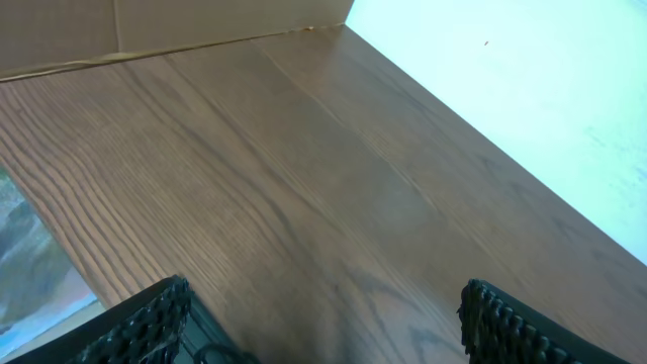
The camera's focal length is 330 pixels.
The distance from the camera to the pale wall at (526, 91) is 0.71 metres.
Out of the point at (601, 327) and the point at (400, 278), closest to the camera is the point at (400, 278).
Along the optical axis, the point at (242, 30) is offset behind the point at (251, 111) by 0.11 metres.
